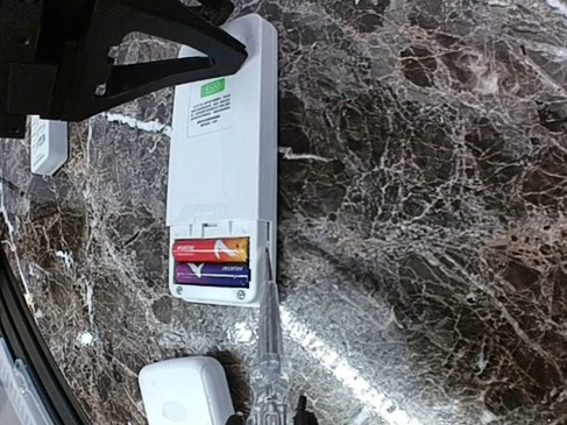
Distance, the spot at [249, 259] to the spot at [298, 105] in cm? Tell me briefly.
Best guess: 7.1cm.
Distance, the spot at [43, 103] to the spot at [221, 19] in cm? Tell me briefly.
Best guess: 10.3cm.
Distance, the spot at [425, 387] to the spot at [382, 328] in cm? Tell me briefly.
Best guess: 2.8cm.
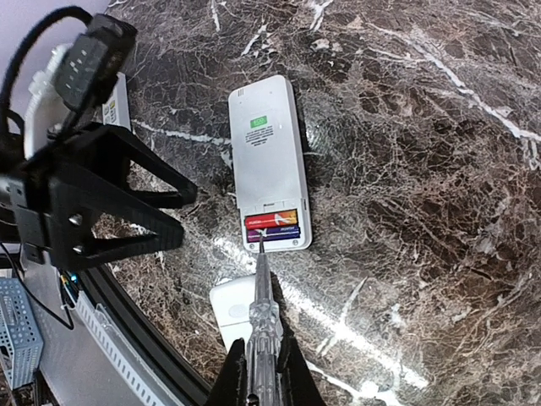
Distance, the spot at [39, 292] to the spot at [239, 29] in cm? Tell me briefly.
Best guess: 62.4cm.
Distance, the spot at [488, 359] to the spot at [385, 63] in cm? Tell me briefly.
Best guess: 23.4cm.
Distance, the spot at [82, 394] to the spot at [41, 384] in cm? Tell me briefly.
Best guess: 28.5cm.
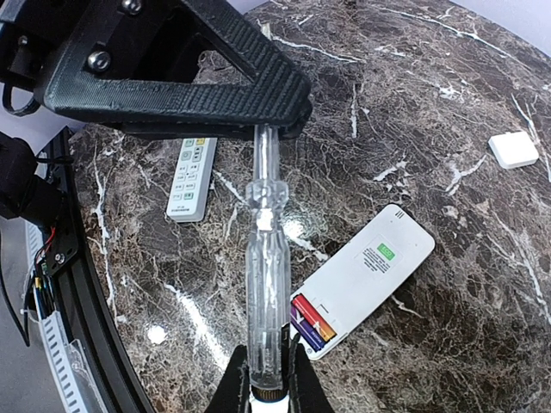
Distance, the spot at [232, 277] to the spot at [143, 57] in cm? Tell me briefly.
Best guess: 20.7cm.
Distance, the spot at [453, 380] to the spot at [201, 262] in cm? Tell me briefly.
Best guess: 24.6cm.
Distance, the spot at [95, 67] to the spot at [345, 178] in cm? Tell me briefly.
Best guess: 23.7cm.
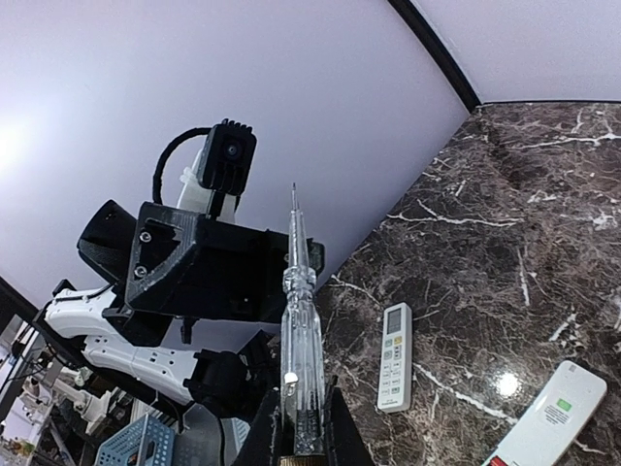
Distance, the spot at [343, 78] to the spot at [231, 415] in cm? Tell me briefly.
Best guess: 63.0cm.
Distance, the spot at [30, 115] to the spot at [313, 289] in cm? Tell me briefly.
Best guess: 64.2cm.
Distance, the spot at [256, 42] to the spot at [80, 427] in cm? Tell me briefly.
Best guess: 345.3cm.
